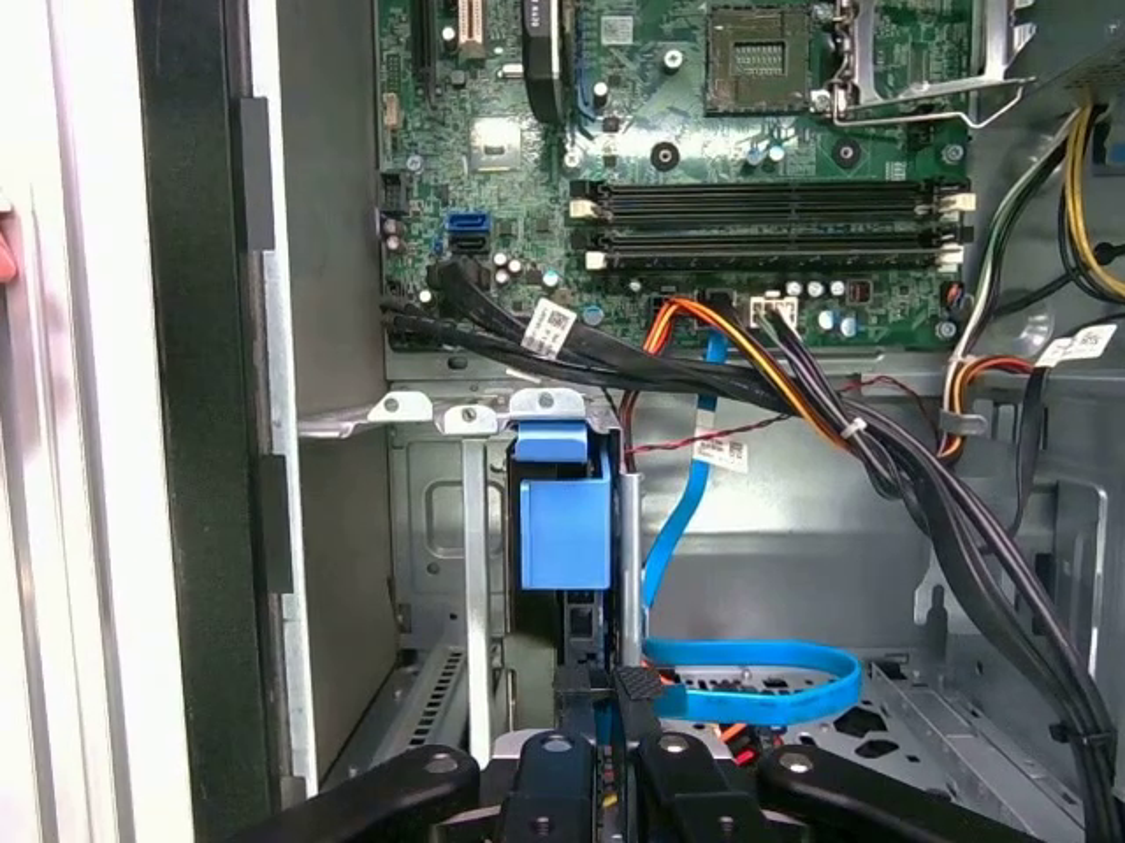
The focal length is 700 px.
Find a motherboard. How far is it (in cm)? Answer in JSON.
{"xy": [623, 153], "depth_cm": 29.2}
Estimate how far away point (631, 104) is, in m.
0.29
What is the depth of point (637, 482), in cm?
17.6
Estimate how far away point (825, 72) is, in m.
0.28
